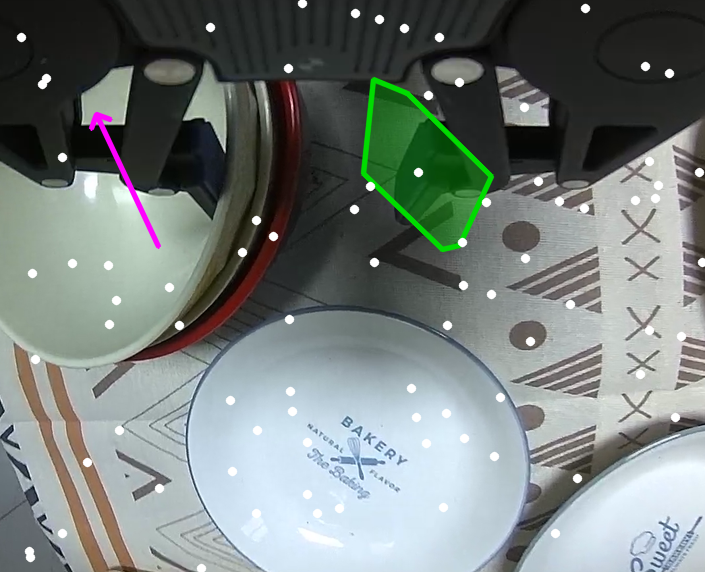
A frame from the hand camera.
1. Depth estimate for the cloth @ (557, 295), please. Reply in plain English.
218 mm, roughly.
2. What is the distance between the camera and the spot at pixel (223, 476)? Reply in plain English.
I'd estimate 248 mm.
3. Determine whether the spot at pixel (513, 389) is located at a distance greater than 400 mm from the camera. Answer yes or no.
No
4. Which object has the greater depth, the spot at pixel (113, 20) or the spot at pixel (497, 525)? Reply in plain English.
The spot at pixel (497, 525), I'd say.
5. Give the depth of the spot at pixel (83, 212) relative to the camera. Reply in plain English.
194 mm from the camera.
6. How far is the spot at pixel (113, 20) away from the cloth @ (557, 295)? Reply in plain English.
It's about 214 mm.
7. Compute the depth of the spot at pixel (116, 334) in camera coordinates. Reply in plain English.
168 mm from the camera.
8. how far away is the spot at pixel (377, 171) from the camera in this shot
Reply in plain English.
228 mm from the camera.
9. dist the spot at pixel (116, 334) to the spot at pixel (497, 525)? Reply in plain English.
It's about 197 mm.
